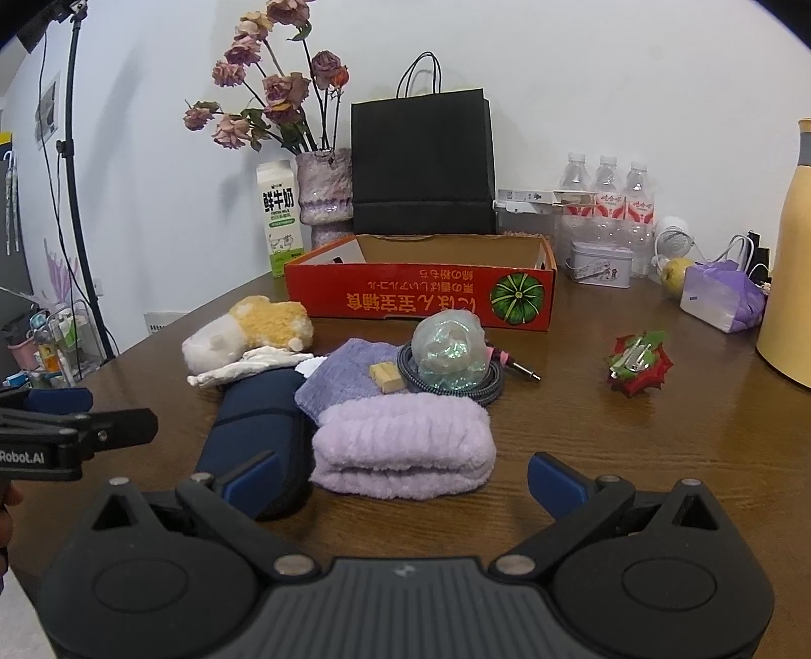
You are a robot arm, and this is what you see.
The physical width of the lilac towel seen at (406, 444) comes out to 2 inches.
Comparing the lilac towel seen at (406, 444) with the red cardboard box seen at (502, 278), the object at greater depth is the red cardboard box.
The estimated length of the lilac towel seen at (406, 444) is 4 inches.
